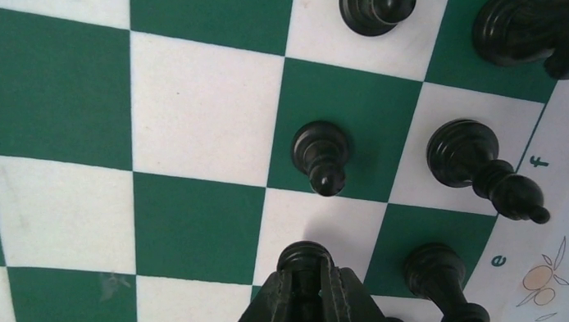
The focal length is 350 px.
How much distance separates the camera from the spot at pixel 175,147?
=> 9.7 cm
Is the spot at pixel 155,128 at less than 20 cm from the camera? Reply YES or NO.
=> YES
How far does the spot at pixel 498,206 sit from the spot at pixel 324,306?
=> 4.4 cm
